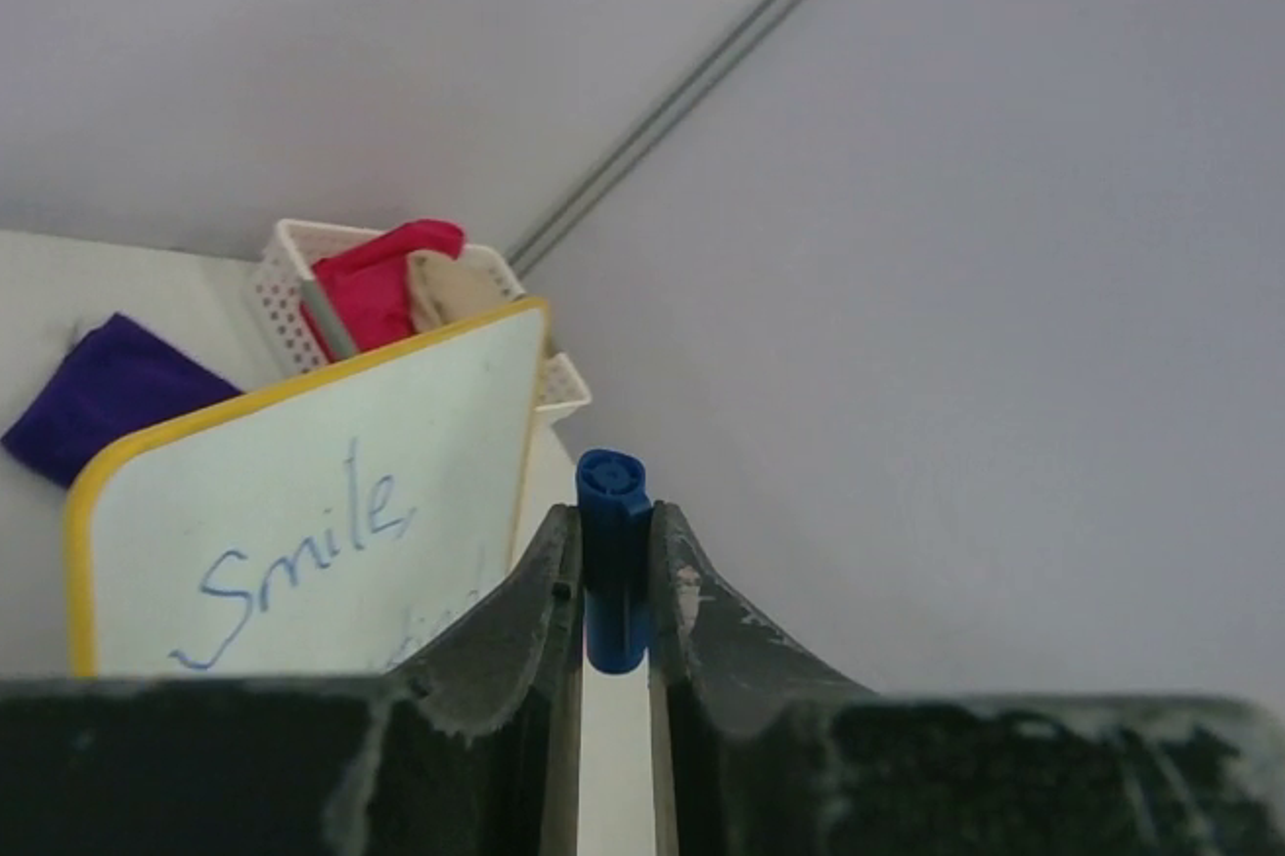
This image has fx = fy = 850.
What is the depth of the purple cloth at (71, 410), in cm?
56.0
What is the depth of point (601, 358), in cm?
99.4
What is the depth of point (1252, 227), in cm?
67.8
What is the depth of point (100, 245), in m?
0.638
